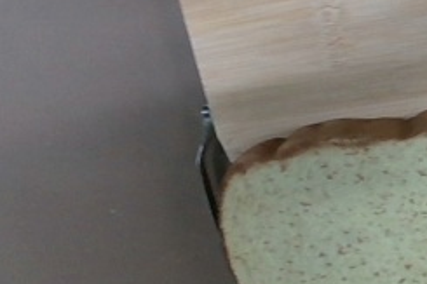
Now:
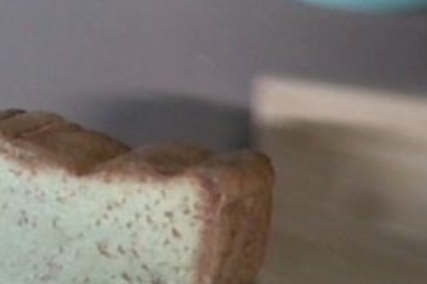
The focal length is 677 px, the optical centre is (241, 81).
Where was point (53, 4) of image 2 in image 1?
out of view
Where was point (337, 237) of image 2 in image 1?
[265, 76]
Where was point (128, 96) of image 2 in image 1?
[72, 40]
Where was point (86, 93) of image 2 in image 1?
[34, 51]
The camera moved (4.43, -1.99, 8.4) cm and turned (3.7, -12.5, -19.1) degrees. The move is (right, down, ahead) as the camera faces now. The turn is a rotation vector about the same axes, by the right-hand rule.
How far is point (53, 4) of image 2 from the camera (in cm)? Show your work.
Same point in image 1: out of view, so can't triangulate
Estimated depth ~ 29.8 cm
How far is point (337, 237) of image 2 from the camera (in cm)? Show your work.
Same point in image 1: (265, 76)
Lens distortion: small
Without the rotation = (265, 76) rotated by (-3.7, 12.5, 19.1) degrees = (407, 153)
Parallax in y = 153 - 237 = -84 px
Pixels from centre = 153 - 81 = 72 px
Depth = (focal length * move down - pixels from centre * move ahead) / parallax = (677 * (-1.99) - 72 * 8.4) / (-84) = (-1347.23 - 604.8) / (-84) = -1952.03 / (-84) = 23.2 cm
